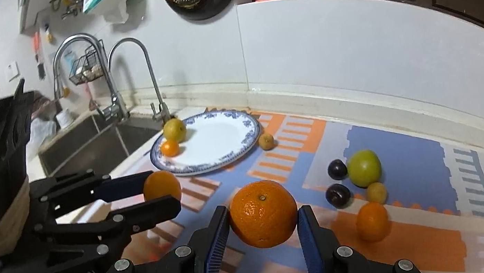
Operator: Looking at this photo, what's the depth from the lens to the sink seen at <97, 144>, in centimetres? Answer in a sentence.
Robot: The depth of the sink seen at <97, 144> is 53.0 centimetres.
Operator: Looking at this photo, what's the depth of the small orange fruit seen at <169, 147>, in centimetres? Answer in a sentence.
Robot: The depth of the small orange fruit seen at <169, 147> is 36.3 centimetres.
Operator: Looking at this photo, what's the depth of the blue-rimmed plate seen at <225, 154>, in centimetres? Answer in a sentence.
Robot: The depth of the blue-rimmed plate seen at <225, 154> is 35.2 centimetres.
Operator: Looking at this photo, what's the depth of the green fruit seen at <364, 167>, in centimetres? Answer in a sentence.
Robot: The depth of the green fruit seen at <364, 167> is 24.3 centimetres.
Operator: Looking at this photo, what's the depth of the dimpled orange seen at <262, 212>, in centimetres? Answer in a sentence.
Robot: The depth of the dimpled orange seen at <262, 212> is 10.6 centimetres.
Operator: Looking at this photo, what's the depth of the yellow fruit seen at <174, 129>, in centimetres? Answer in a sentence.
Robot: The depth of the yellow fruit seen at <174, 129> is 38.7 centimetres.
